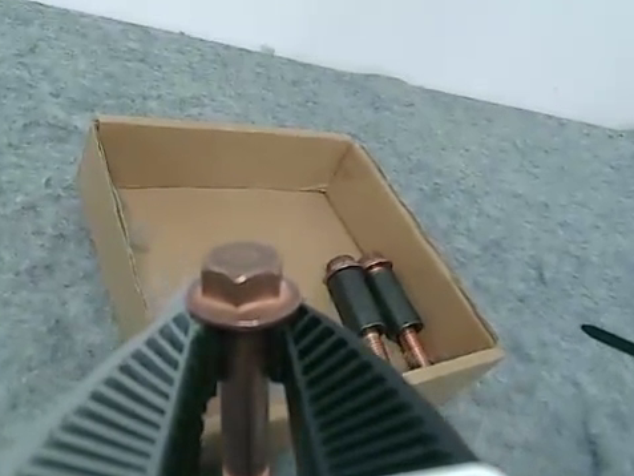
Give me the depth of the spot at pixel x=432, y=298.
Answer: 294 millimetres
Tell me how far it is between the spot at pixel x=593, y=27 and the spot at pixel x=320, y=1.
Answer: 268 millimetres
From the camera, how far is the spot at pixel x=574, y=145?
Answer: 533 millimetres
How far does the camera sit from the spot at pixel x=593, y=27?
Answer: 553 millimetres
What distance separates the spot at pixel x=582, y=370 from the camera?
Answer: 320 millimetres
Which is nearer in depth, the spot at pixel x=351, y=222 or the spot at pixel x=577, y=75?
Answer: the spot at pixel x=351, y=222
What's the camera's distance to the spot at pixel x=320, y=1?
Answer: 451 millimetres
